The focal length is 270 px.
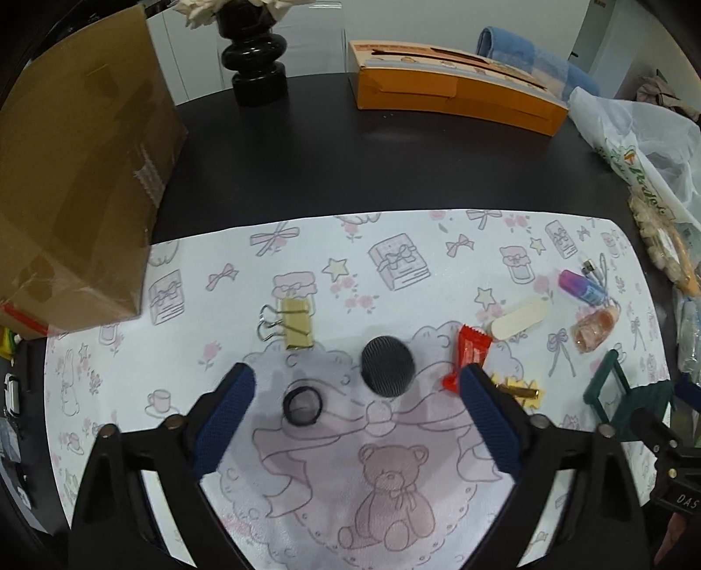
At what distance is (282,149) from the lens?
0.823ft

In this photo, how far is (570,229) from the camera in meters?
0.227

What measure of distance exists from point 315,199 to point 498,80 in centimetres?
30.6

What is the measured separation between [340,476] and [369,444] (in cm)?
2.9

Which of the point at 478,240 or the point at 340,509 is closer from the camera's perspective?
the point at 340,509

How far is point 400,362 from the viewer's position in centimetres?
15.3

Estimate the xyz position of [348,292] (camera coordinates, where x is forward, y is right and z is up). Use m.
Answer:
(0.189, -0.006, -0.002)

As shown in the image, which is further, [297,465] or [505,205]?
[505,205]

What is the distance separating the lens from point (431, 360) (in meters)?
0.172

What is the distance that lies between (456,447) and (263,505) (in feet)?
0.442

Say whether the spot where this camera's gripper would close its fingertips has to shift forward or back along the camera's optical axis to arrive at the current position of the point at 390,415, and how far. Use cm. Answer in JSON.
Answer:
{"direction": "forward", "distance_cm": 2.6}

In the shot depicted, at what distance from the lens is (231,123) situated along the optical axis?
27.9 cm

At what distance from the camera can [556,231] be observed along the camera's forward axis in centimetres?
22.3

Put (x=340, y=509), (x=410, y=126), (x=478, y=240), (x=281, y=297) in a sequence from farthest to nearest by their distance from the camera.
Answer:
(x=410, y=126) → (x=478, y=240) → (x=281, y=297) → (x=340, y=509)

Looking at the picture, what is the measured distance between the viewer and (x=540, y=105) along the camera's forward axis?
0.258 meters

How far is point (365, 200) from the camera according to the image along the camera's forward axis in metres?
0.223

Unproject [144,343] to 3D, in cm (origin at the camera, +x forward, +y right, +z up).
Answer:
(16.6, -17.3, -4.3)

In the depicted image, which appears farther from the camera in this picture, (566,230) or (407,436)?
(566,230)

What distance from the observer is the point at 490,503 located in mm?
129

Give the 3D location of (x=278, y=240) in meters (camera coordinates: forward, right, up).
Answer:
(0.204, -0.062, 0.039)

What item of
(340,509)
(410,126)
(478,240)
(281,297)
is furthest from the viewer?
(410,126)

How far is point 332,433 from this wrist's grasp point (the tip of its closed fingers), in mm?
61

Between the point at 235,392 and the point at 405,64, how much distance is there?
348 mm

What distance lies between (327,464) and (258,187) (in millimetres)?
233

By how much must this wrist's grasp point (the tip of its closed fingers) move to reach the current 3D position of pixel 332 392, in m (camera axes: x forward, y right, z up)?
(0.031, -0.015, -0.030)

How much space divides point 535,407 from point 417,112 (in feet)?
1.148

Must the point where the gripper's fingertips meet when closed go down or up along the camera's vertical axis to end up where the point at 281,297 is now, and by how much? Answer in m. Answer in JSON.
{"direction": "up", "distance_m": 0.029}
